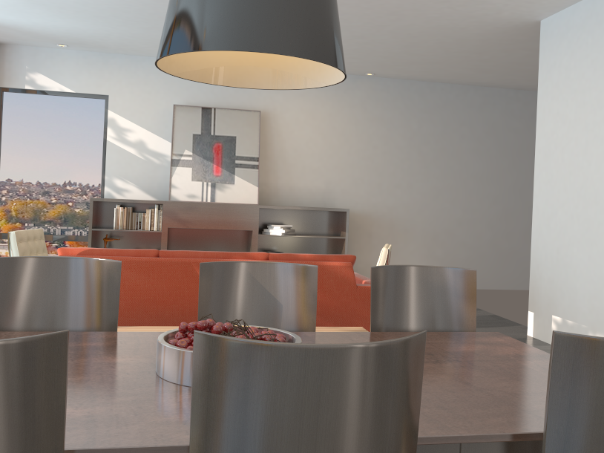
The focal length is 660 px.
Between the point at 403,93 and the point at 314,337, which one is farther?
the point at 403,93

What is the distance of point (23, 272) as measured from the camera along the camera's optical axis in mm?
2569

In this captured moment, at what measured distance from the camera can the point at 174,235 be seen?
8653 millimetres

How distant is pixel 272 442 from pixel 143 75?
8.57m

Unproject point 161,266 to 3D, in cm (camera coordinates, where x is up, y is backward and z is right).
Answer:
(-27, -453, -95)

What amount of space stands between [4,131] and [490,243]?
718cm

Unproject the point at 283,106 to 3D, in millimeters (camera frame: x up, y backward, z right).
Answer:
(1739, -9503, -262)

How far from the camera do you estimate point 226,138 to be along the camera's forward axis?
917cm

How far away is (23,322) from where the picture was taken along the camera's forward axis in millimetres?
2557

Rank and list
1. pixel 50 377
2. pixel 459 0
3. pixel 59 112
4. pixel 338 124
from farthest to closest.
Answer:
1. pixel 338 124
2. pixel 59 112
3. pixel 459 0
4. pixel 50 377

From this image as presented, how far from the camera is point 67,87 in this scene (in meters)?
8.97

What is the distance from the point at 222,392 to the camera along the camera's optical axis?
48.8 inches

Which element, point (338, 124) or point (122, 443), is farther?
point (338, 124)

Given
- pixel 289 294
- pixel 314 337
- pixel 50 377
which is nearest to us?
pixel 50 377

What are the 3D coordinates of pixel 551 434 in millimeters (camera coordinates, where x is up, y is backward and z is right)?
(-454, -1433, 545)

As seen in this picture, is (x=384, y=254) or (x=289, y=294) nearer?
(x=289, y=294)

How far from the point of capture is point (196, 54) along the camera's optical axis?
2.14 metres

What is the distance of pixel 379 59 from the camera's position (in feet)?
28.1

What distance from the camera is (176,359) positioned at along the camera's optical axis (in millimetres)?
1827

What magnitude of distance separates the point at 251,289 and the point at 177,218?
6065 mm

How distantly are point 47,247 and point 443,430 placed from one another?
333 inches

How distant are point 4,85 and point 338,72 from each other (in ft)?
26.4

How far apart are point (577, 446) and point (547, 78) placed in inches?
218
